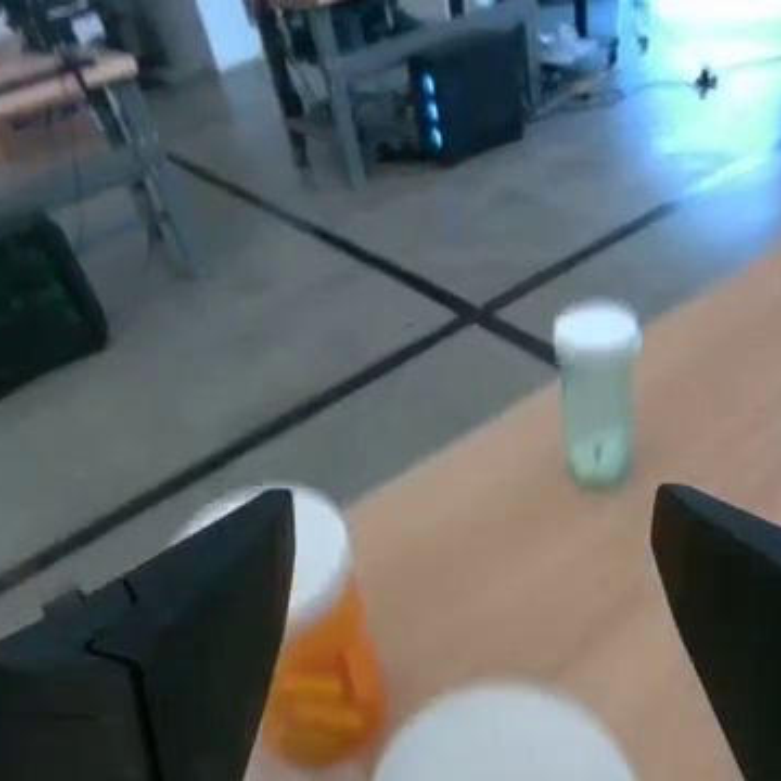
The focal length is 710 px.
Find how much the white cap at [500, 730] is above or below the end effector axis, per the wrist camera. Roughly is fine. Down 36 millimeters
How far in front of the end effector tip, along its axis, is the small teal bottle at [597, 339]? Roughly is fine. 116 millimeters
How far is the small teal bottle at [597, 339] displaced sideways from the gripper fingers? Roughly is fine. Right 48 millimeters
